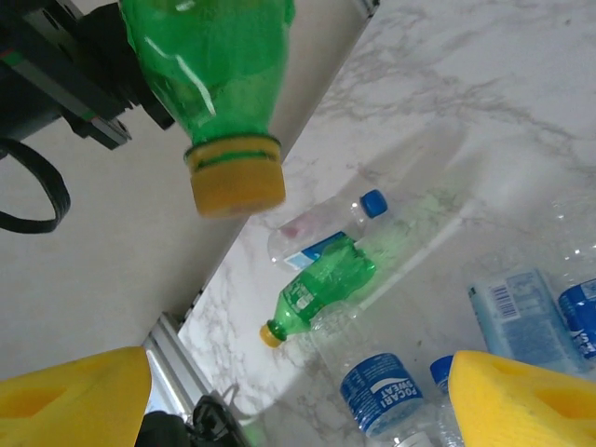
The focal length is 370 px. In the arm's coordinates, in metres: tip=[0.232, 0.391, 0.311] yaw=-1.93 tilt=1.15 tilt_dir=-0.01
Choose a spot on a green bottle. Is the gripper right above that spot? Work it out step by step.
Green bottle: pixel (342, 270)
Spot straight below the gripper: (530, 442)
Error right in the picture ≈ -0.127 m
Error up in the picture ≈ 0.169 m
Picture right, in the arm's axes = (cos(yaw), sin(yaw)) = (cos(-1.93), sin(-1.93)) = (-0.352, -0.936)
Picture up, in the arm's axes = (-sin(yaw), cos(yaw)) = (0.936, -0.352)
Move = error right × picture right + error up × picture up = -0.127 × (-0.352, -0.936) + 0.169 × (0.936, -0.352) = (0.203, 0.059) m
Goal = tip + move = (0.232, 0.391) + (0.203, 0.059) = (0.435, 0.450) m
Distance to move = √(0.203² + 0.059²) = 0.211 m
Lined up (within 0.02 m)? 0.211 ≥ 0.02, so no
